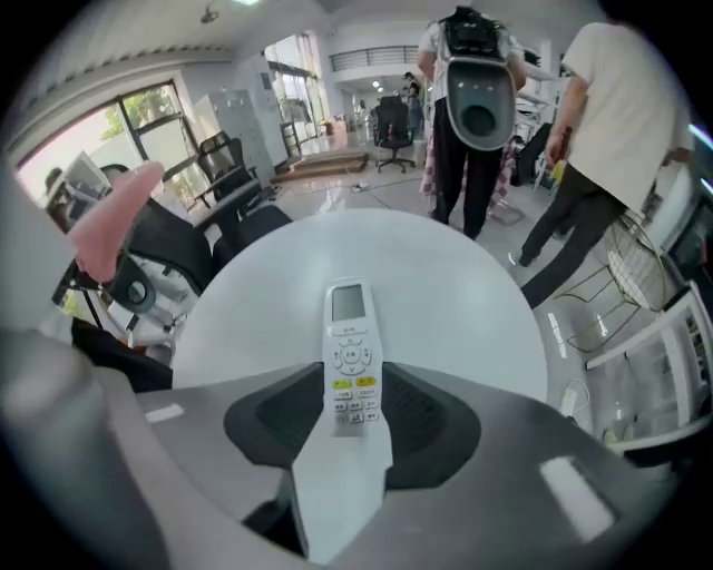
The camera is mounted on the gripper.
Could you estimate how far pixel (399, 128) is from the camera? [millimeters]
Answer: 2069 mm
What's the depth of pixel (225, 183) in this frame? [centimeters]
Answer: 71.9 cm
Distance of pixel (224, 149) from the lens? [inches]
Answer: 51.4 in
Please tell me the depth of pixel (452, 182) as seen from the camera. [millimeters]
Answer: 946 mm
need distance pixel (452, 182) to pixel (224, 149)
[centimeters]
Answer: 231.4 cm
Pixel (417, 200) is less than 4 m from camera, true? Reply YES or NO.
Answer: YES
